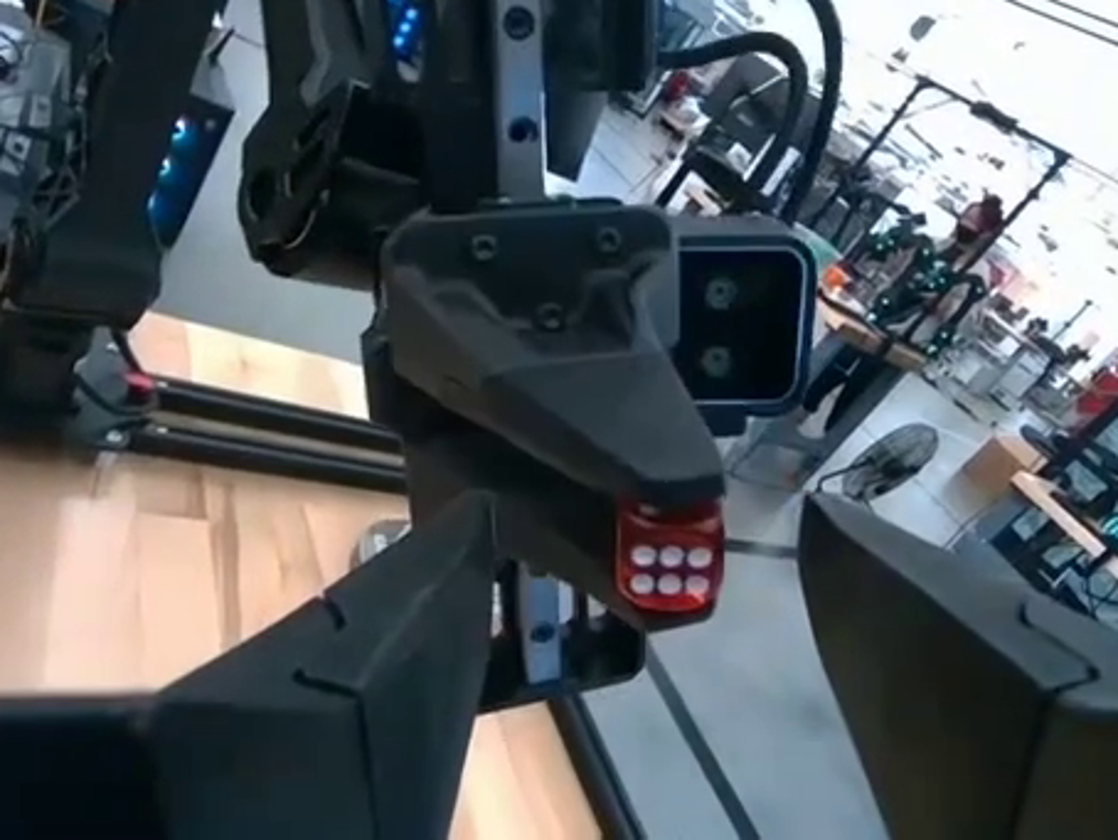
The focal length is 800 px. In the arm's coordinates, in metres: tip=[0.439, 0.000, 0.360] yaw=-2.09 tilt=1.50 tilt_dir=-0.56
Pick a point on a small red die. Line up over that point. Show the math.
Small red die: at (666, 557)
Spot straight below the gripper: below the image
Error right in the image ~ 0.006 m
Error up in the image ~ 0.006 m
Image right, in the arm's axes = (cos(yaw), sin(yaw)) = (cos(-2.09), sin(-2.09)) = (-0.496, -0.868)
Image up, in the arm's axes = (-sin(yaw), cos(yaw)) = (0.868, -0.496)
Move = error right * image right + error up * image up = 0.006 * (-0.496, -0.868) + 0.006 * (0.868, -0.496) = (0.002, -0.008) m
Goal = tip + move = (0.439, 0.000) + (0.002, -0.008) = (0.441, -0.008) m
Length of the move = sqrt(0.002**2 + (-0.008)**2) = 0.008 m
Lined up to begin with (within 0.02 m)? 0.008 < 0.02, so yes
